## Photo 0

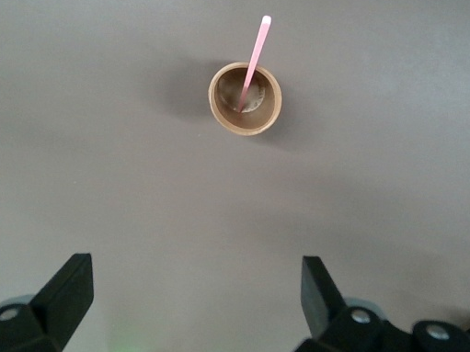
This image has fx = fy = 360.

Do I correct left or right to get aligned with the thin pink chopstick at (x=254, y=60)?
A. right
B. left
A
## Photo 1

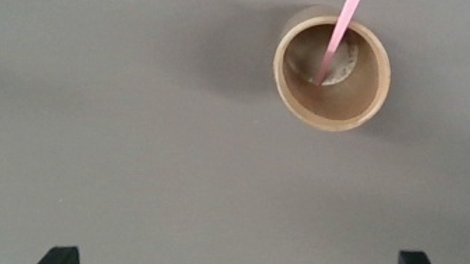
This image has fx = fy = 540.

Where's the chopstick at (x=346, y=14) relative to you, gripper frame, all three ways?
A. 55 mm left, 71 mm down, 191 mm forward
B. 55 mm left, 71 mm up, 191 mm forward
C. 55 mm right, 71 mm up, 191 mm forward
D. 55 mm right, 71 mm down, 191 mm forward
C
